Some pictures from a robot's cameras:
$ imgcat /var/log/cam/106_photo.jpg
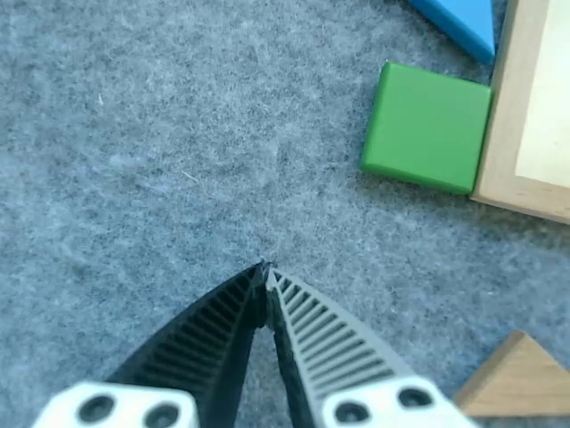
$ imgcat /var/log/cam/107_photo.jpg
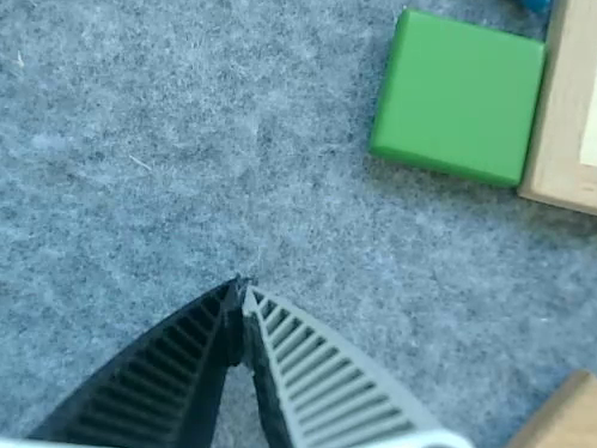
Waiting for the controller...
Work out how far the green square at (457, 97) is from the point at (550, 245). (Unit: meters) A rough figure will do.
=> 0.04 m
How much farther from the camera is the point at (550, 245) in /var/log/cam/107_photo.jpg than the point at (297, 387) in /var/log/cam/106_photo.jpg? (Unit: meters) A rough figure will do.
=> 0.05 m
